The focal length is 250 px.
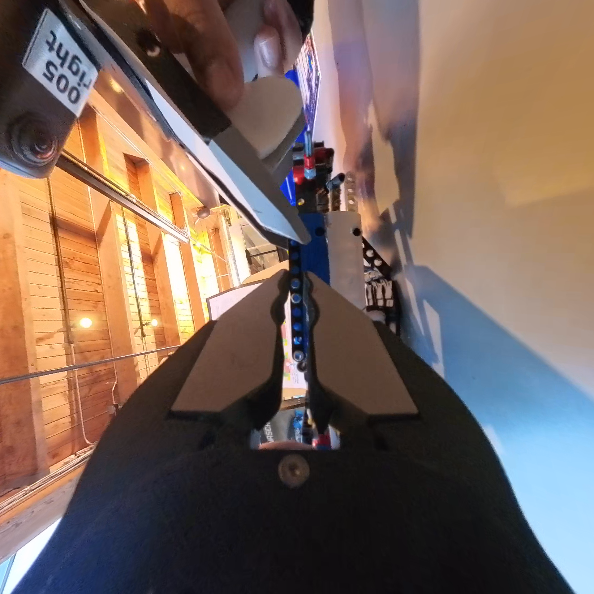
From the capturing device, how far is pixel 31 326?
7.273ft

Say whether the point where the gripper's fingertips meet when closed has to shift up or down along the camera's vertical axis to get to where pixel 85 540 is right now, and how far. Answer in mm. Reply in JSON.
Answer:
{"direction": "down", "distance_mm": 56}

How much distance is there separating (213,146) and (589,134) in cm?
12.1

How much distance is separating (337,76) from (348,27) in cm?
4.4

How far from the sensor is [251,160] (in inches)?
4.69

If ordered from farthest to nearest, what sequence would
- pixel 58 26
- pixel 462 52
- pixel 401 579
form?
1. pixel 58 26
2. pixel 462 52
3. pixel 401 579

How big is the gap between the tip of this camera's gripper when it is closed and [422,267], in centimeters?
6.9

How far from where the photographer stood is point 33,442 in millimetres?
2060

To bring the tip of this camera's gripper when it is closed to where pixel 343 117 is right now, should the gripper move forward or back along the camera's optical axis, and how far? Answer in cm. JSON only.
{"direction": "forward", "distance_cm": 4.9}

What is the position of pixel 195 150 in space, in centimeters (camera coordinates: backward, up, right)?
(-13.3, 7.8, -5.4)

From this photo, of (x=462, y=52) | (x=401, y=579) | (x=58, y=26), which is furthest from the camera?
(x=58, y=26)

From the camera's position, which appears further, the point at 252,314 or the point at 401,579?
the point at 252,314

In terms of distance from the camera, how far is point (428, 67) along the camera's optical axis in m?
0.09

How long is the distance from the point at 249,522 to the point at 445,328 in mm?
110

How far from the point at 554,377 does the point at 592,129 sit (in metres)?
0.06

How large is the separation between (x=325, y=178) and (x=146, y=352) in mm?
3731

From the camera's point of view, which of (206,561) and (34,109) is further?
(34,109)

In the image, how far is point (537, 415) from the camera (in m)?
0.08

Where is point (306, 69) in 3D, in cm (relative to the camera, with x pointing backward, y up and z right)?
(-30.6, 27.9, 1.1)

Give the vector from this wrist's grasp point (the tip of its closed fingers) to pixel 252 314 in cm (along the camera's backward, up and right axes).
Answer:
(5.4, -2.2, -1.7)

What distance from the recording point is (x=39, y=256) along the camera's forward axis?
2716mm

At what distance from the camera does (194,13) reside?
0.356ft

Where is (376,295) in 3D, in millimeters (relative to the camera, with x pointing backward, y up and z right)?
(-174, 1, 55)

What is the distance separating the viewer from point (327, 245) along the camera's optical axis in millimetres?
145

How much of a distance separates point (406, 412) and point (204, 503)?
0.163ft

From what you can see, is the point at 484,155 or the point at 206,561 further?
the point at 484,155

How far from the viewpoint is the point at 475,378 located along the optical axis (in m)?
0.10
